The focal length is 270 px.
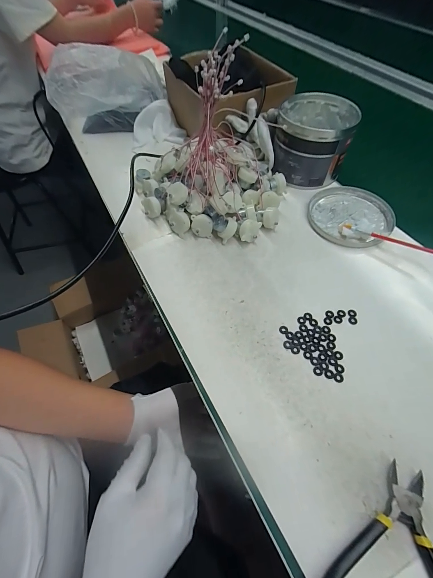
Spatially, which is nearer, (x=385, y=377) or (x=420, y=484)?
(x=420, y=484)

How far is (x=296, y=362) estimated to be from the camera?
31.0 cm

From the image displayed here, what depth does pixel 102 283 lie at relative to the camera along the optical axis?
3.603ft

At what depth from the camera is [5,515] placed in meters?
0.244

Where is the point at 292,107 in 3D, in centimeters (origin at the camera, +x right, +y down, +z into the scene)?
(13.5, -32.4, 47.9)

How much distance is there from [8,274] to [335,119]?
1.445 meters

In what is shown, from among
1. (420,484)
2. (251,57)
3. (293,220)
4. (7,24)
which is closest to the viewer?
(420,484)

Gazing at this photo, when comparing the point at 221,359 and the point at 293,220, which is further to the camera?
the point at 293,220

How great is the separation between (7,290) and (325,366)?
4.859ft

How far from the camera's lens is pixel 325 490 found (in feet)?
0.797

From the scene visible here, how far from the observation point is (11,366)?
1.116 feet

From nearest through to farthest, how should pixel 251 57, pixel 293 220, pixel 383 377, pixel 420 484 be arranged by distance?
pixel 420 484 → pixel 383 377 → pixel 293 220 → pixel 251 57

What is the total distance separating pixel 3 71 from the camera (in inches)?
29.99

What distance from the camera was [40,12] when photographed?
2.193ft

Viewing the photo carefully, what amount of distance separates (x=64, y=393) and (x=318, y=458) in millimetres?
316

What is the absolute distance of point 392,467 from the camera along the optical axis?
0.817ft

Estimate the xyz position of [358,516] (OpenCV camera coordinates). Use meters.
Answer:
(0.123, 0.197, 0.233)

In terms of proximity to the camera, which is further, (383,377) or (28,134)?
(28,134)

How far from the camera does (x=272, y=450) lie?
261 mm

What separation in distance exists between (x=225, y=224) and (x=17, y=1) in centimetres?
81.4

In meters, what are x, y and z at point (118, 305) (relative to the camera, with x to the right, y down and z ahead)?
(-0.394, 0.067, 1.081)

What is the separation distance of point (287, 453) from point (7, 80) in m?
1.144

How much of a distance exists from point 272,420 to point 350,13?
1660 millimetres
